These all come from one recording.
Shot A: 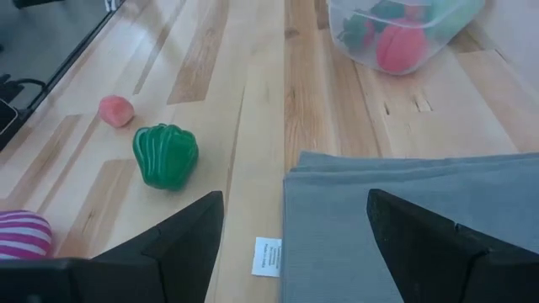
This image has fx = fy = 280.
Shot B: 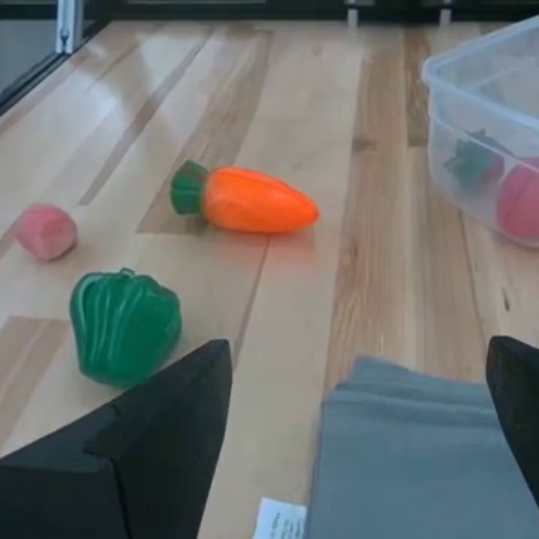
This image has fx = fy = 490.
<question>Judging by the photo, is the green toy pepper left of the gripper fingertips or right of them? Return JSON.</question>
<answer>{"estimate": "left"}</answer>
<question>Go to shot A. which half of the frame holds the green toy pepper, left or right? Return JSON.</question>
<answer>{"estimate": "left"}</answer>
